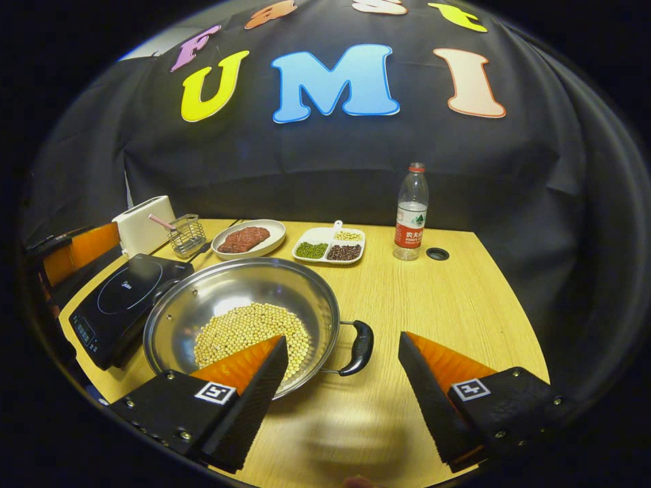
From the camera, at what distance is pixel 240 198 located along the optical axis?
2.330 feet

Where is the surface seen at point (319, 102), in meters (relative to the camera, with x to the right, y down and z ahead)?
(-0.025, -0.432, 0.471)

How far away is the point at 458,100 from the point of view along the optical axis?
0.358 m

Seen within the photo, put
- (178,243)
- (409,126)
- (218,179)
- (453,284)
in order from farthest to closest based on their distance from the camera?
(218,179) > (178,243) > (409,126) > (453,284)

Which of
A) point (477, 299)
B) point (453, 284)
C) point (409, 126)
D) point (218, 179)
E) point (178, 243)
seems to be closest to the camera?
point (477, 299)

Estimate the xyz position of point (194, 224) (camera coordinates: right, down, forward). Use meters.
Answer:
(-0.368, -0.063, 0.532)

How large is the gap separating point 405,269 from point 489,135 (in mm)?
462

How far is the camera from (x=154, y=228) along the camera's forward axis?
57.0 cm

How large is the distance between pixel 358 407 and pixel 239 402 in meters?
0.198

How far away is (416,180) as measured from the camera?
0.376 meters

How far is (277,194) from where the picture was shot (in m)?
0.664

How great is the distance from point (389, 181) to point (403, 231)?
19.9cm

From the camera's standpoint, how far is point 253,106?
0.517 metres

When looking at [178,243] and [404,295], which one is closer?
[404,295]

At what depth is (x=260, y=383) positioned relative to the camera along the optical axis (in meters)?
0.084

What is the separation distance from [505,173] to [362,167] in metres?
0.406

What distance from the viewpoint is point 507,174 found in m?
0.406

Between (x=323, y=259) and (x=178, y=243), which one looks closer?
(x=323, y=259)

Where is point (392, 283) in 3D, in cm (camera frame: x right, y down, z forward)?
(12.7, 8.5, 38.9)

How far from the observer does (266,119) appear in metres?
0.535

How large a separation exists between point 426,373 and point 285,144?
0.649 metres

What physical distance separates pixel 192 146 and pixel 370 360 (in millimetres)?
909

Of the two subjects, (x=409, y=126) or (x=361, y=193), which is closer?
(x=409, y=126)
